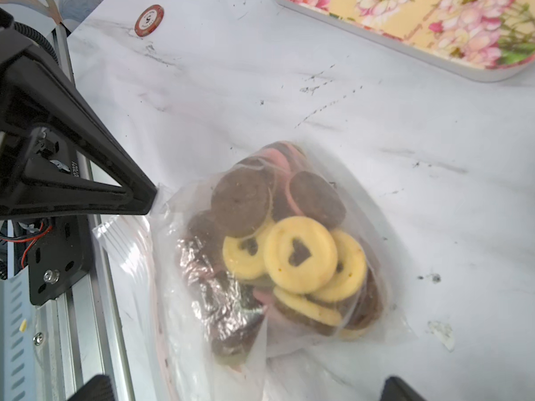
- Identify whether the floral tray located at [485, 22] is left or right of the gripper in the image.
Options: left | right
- right
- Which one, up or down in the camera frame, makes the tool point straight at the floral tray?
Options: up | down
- up
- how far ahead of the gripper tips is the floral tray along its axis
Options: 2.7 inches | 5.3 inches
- 5.3 inches
